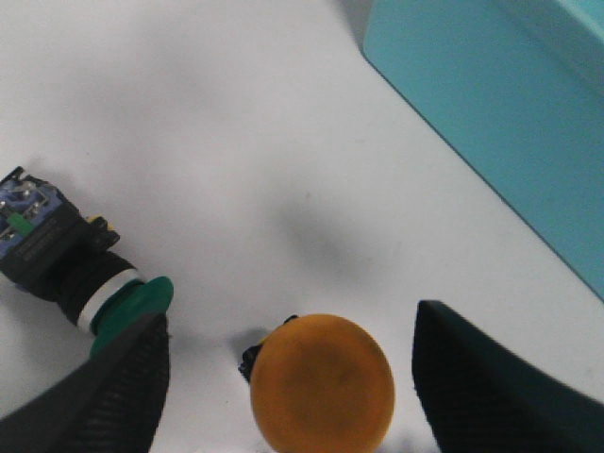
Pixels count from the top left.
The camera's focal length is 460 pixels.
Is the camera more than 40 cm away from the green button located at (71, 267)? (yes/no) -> no
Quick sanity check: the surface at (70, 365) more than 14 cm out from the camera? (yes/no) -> yes
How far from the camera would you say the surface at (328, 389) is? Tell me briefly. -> The distance between the lens and the surface at (328, 389) is 12.3 cm.
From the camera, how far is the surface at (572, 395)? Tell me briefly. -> The distance between the lens and the surface at (572, 395) is 7.7 cm.
